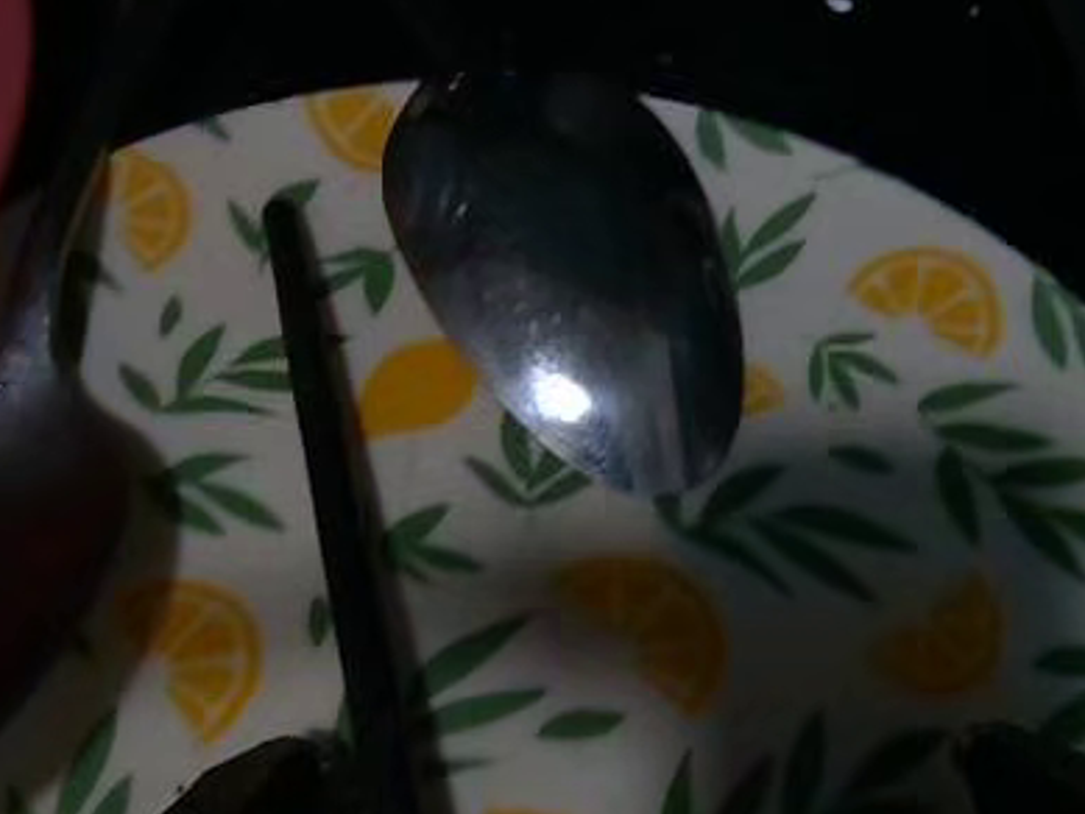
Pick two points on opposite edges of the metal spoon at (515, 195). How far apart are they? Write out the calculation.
Physical size ≈ 3.7 cm
Opposite edges: (409, 267), (646, 109)
Size in the image = √((646 - 409)² + (267 - 109)²) = 285 px
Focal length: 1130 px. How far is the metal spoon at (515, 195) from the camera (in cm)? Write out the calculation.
Depth = focal length · physical size / size in the image = 1130 · 3.7 / 285 = 14.7 cm
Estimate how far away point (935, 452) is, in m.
0.134
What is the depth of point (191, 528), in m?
0.127
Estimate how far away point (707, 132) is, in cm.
15.2
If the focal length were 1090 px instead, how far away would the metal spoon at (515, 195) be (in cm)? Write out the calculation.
Depth = focal length · physical size / size in the image = 1090 · 3.7 / 285 = 14.2 cm
